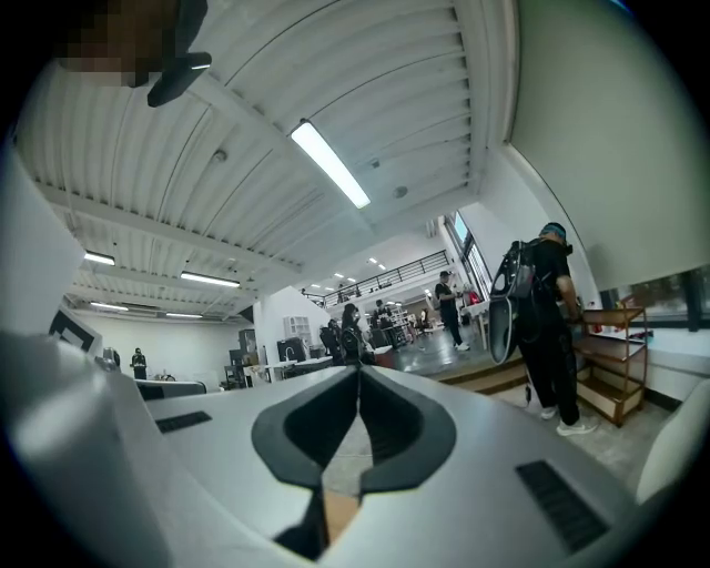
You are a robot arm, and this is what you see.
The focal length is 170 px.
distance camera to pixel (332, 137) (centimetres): 131
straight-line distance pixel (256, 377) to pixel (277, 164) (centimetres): 431
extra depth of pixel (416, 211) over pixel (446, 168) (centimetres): 74
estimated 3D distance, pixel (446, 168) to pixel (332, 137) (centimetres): 162
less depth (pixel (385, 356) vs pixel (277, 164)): pixel (277, 164)
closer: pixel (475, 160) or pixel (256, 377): pixel (475, 160)
